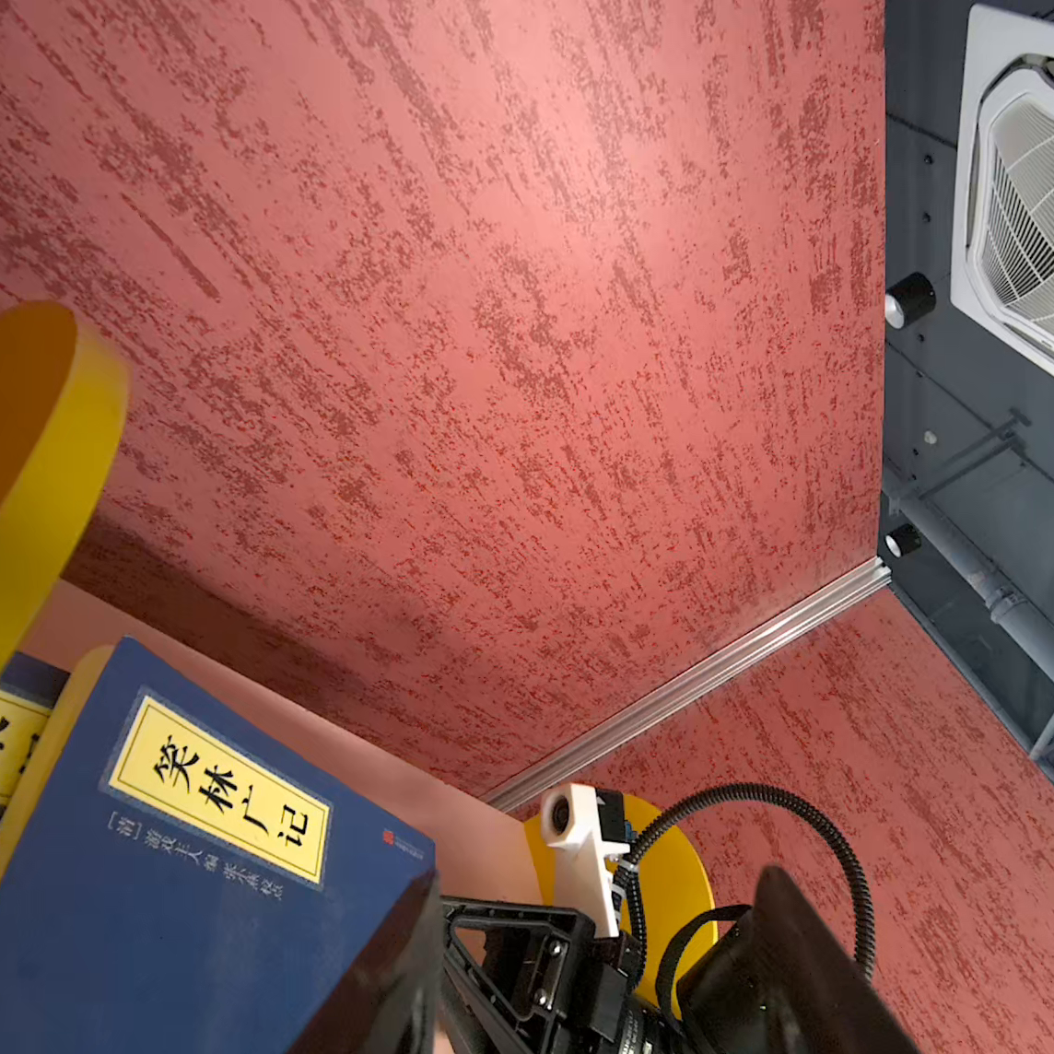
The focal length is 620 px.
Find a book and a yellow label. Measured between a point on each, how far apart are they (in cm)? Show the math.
Book: at (191, 881), depth ≈ 20.1 cm
Yellow label: at (184, 773), depth ≈ 21.5 cm
Offset across the image ≈ 3.0 cm
Depth offset = 21.5 - 20.1 = 1.4 cm
Straight-line distance = √(offset across the image² + depth offset²) = √(3.0² + 1.4²) = 3.3 cm
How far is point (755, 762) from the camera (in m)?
0.939
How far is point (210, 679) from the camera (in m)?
0.309
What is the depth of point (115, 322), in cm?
38.3
